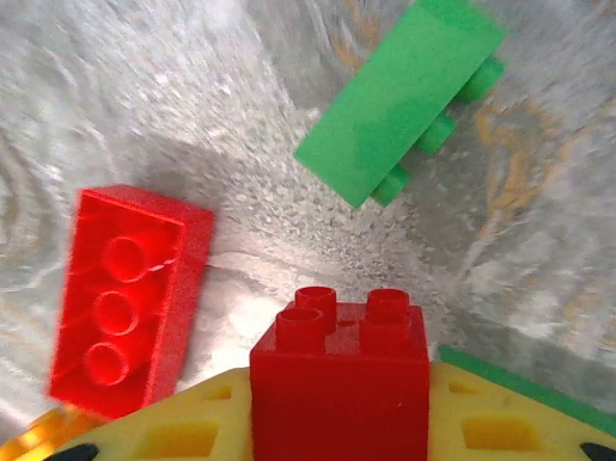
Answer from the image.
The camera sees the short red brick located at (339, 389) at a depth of 3.1 inches.
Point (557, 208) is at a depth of 4.8 inches.
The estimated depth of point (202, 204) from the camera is 5.7 inches.
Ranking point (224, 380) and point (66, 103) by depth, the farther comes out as point (66, 103).
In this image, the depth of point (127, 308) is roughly 5.3 inches.
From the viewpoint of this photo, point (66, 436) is 5.5 inches away.
